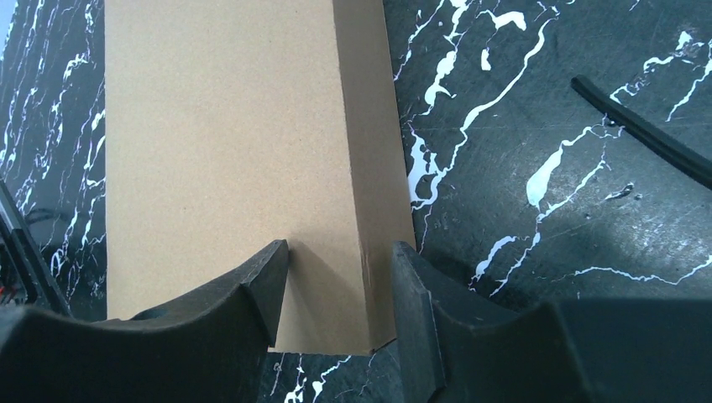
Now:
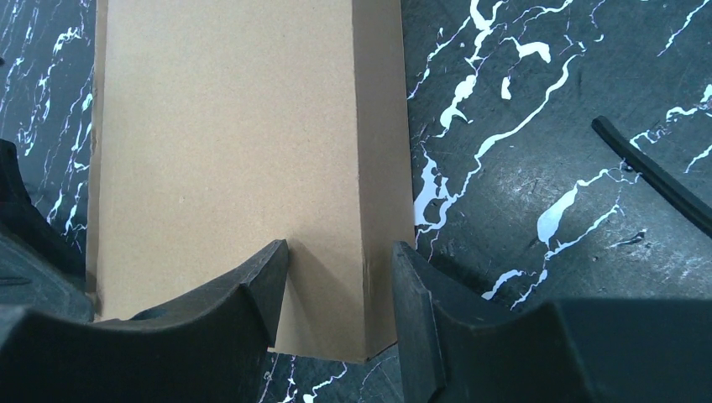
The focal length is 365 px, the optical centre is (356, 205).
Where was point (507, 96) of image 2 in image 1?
[487, 67]
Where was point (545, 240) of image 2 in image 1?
[535, 203]
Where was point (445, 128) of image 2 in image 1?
[430, 106]
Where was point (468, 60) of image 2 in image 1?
[447, 38]
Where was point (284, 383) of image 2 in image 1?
[293, 372]
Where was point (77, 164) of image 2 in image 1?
[90, 181]
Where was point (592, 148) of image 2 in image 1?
[573, 107]
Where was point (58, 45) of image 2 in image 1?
[67, 72]
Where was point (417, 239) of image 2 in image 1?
[412, 216]
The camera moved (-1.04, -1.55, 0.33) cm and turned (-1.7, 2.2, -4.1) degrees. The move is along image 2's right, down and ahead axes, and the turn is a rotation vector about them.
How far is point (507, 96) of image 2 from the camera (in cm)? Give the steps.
Match in image 1: (487, 67)
Lens distortion: small
With the camera's turn undone = (487, 67) rotated by (1.7, -2.2, 4.1) degrees = (483, 66)
Shift in y = 66 − 96 = -30 px
Pixels from centre = 66 − 205 = -139 px
Depth = (focal length × move down − pixels from centre × move ahead) ÷ shift = (365 × (-1.55) − (-139) × 0.33) ÷ (-30) = (-565.75 − (-45.87)) ÷ (-30) = -519.88 ÷ (-30) = 17.3 cm
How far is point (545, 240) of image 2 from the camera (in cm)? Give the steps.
Match in image 1: (535, 203)
Lens distortion: small
With the camera's turn undone = (535, 203) rotated by (1.7, -2.2, 4.1) degrees = (518, 204)
Shift in y = 204 − 240 = -36 px
Pixels from centre = 204 − 205 = -1 px
Depth = (focal length × move down − pixels from centre × move ahead) ÷ shift = (365 × (-1.55) − (-1) × 0.33) ÷ (-36) = (-565.75 − (-0.33)) ÷ (-36) = -565.42 ÷ (-36) = 15.7 cm
